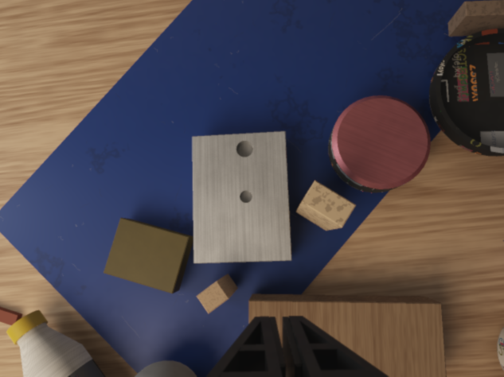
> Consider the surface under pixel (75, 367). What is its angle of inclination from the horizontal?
59 degrees.
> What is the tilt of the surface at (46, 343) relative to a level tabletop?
50 degrees.
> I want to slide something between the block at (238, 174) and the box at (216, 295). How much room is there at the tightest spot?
1.2 cm.
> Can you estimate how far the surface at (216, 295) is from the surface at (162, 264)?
7.0 cm.
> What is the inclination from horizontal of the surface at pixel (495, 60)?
0 degrees.
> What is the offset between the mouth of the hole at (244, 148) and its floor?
1.1 cm.
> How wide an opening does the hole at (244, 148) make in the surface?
1.5 cm.
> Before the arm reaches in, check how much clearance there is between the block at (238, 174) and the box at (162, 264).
0.7 cm.
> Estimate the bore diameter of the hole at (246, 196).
1.1 cm.
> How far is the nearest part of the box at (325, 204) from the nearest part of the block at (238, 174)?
0.7 cm.
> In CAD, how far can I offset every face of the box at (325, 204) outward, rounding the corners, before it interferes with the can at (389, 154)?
2.9 cm.
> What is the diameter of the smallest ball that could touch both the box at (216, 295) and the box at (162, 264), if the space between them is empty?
2.8 cm.
